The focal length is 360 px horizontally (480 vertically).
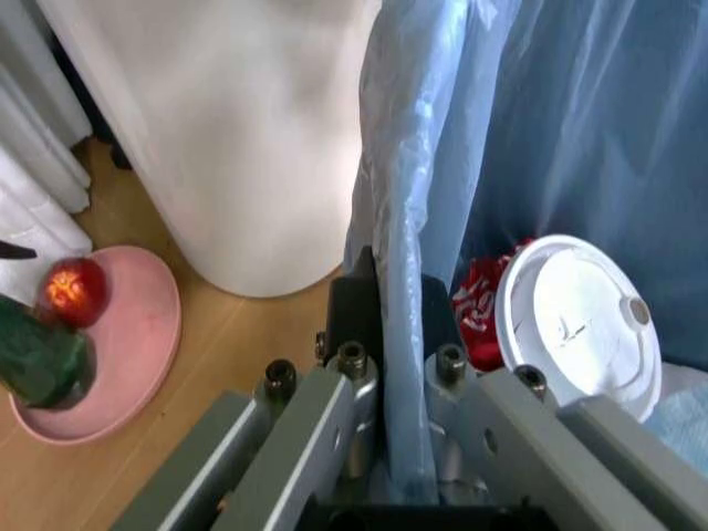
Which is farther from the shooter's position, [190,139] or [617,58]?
[190,139]

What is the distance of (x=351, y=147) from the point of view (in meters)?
0.38

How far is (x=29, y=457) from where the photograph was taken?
41.6cm

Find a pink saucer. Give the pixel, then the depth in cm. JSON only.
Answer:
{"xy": [137, 343], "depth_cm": 46.4}

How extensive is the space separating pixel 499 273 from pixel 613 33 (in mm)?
104

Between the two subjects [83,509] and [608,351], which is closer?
[608,351]

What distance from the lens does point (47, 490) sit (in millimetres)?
403

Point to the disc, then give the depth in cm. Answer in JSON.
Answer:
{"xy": [574, 326], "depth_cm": 18.3}

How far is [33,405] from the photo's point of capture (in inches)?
16.14

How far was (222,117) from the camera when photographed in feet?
0.99

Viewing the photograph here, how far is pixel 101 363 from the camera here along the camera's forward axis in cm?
45.9

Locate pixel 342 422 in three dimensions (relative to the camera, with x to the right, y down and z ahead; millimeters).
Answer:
(-2, 28, 85)

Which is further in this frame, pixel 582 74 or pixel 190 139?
pixel 190 139

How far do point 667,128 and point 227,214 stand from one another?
1.174ft

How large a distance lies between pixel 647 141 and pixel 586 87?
0.126 ft

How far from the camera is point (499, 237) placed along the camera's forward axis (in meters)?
0.25

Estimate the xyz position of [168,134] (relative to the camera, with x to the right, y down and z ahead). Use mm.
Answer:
(-165, -89, 322)

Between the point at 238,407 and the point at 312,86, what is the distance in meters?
0.26

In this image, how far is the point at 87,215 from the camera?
565 mm
